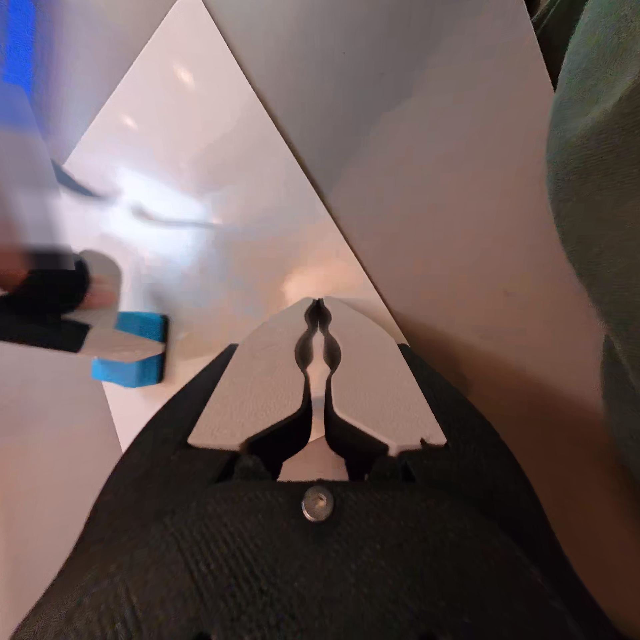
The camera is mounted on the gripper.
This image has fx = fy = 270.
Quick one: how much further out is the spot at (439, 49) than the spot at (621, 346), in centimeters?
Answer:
3.9 cm.
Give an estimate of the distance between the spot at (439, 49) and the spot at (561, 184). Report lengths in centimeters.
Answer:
9.2 cm.
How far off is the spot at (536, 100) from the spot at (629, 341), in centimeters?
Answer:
10.4 cm.
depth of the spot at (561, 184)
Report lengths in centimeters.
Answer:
9.8 cm.
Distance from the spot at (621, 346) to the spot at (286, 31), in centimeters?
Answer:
23.4 cm.
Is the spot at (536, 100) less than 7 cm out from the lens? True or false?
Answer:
False.
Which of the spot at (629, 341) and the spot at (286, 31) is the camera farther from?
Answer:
The spot at (286, 31).
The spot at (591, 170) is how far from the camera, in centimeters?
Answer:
9.0 cm.
